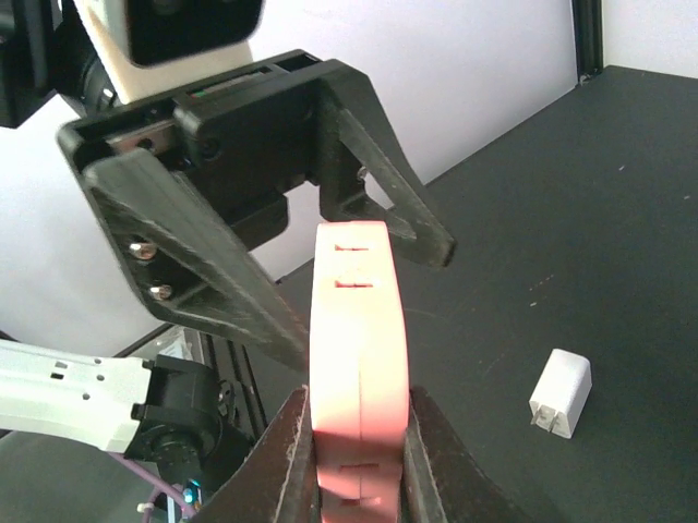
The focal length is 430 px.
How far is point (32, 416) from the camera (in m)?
0.314
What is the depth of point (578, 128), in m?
0.608
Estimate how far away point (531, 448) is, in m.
0.349
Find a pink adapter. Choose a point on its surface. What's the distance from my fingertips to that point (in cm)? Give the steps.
Where the fingertips would meet: pixel (357, 411), depth: about 9.6 cm
Pink adapter: pixel (354, 327), depth: about 7.5 cm
Forward = object depth - fingertip depth = 7.5 - 9.6 = -2.1 cm
Right of the fingertips: about -0.1 cm
Down from the fingertips: about -2.2 cm
Distance = sqrt(forward^2 + right^2 + down^2) = sqrt((-2.1)^2 + (-0.1)^2 + (-2.2)^2) = 3.0 cm
